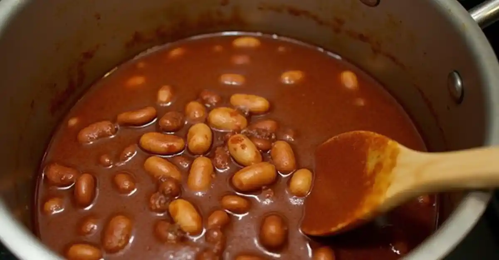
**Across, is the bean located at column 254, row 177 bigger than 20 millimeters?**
no

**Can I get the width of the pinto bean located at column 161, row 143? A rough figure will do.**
8 millimeters

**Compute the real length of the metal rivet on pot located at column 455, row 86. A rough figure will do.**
12 millimeters

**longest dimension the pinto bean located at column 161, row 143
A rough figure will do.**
18 millimeters

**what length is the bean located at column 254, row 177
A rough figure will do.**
17 millimeters

